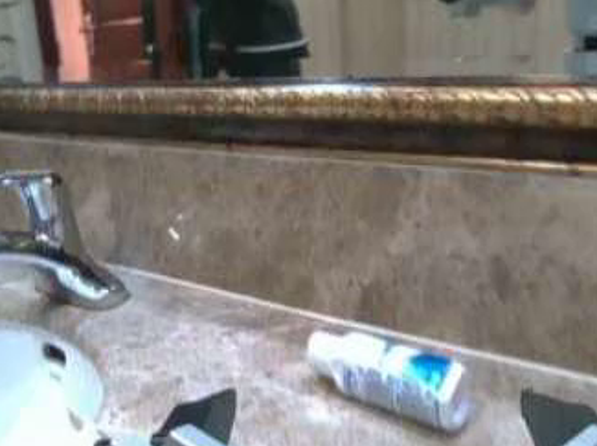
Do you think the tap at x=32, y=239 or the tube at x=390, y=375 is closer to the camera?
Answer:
tube
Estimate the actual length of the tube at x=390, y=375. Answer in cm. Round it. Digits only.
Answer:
14
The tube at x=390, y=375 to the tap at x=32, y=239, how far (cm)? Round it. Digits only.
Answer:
44
